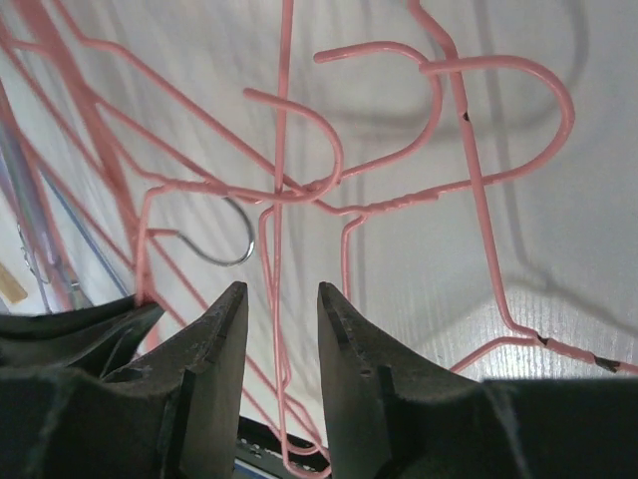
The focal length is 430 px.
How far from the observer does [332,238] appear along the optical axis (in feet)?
0.84

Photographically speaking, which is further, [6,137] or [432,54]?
[6,137]

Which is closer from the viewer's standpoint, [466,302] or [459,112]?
[459,112]

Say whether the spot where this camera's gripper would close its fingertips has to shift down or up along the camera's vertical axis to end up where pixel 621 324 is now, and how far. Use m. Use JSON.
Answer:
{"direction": "down", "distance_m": 0.021}

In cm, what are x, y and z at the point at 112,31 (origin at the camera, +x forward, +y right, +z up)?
(25.6, -12.9, 12.9)

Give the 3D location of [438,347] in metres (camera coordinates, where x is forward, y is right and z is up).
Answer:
(0.259, 0.070, -0.064)

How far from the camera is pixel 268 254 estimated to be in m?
0.29

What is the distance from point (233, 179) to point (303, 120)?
2.72 inches

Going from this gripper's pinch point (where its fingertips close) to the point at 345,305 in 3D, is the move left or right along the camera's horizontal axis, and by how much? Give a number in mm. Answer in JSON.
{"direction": "right", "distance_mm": 20}

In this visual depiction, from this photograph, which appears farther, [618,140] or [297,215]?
[297,215]

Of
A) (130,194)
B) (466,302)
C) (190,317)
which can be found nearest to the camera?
(466,302)

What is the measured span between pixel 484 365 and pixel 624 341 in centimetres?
6.8

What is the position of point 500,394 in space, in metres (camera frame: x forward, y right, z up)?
(0.034, 0.014, -0.012)

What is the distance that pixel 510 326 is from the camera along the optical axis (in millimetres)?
228

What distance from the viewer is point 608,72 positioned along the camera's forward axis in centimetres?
15.6

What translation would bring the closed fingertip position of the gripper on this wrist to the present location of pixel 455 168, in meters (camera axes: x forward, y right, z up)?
(0.050, 0.074, 0.049)

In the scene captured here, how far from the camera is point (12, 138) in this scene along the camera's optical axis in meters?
0.38

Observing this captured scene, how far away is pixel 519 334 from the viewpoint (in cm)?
22.8

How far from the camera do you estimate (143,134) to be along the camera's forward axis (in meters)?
0.29

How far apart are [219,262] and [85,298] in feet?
0.86

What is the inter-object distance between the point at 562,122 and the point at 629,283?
0.08 metres

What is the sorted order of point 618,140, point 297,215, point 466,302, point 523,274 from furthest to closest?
point 297,215 > point 466,302 > point 523,274 > point 618,140

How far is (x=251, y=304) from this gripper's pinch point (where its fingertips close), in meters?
0.19

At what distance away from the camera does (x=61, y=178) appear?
0.38m

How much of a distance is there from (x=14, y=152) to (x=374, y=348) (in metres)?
0.45

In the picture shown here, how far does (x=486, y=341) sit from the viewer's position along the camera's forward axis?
9.42 inches

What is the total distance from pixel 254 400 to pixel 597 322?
0.29 meters
